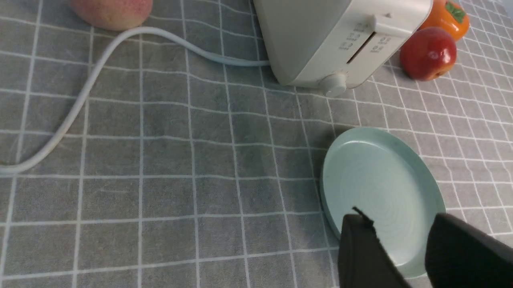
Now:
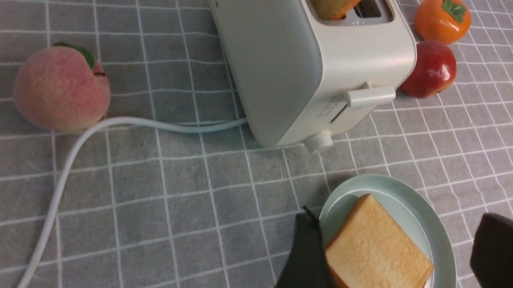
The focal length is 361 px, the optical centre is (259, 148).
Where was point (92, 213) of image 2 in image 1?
[122, 104]
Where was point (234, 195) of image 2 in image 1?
[250, 121]
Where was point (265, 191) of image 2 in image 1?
[278, 124]
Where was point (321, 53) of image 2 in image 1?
out of view
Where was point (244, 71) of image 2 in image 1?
[272, 7]
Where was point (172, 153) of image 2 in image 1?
[197, 74]
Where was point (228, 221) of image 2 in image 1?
[243, 140]
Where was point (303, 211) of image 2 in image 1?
[311, 148]
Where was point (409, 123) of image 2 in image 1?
[409, 100]
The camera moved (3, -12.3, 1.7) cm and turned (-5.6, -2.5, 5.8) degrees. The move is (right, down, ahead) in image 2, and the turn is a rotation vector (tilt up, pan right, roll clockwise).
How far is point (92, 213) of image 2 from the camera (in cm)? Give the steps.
In image 1: (122, 104)
Lens distortion: small
With the camera's turn undone = (122, 104) rotated by (5.6, 2.5, -5.8) degrees = (132, 82)
Shift in y = 82 - 213 = -131 px
Pixels from centre = 82 - 148 = -66 px
Depth = (focal length · move down - pixels from centre · move ahead) / shift = (361 · (-12.3) - (-66) · 1.7) / (-131) = (-4440.3 - (-112.2)) / (-131) = -4328.1 / (-131) = 33.0 cm
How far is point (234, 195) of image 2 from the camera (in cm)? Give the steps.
In image 1: (250, 121)
Lens distortion: small
With the camera's turn undone = (250, 121) rotated by (5.6, 2.5, -5.8) degrees = (261, 85)
Shift in y = 85 - 195 = -110 px
Pixels from centre = 85 - 148 = -63 px
Depth = (focal length · move down - pixels from centre · move ahead) / shift = (361 · (-12.3) - (-63) · 1.7) / (-110) = (-4440.3 - (-107.1)) / (-110) = -4333.2 / (-110) = 39.4 cm
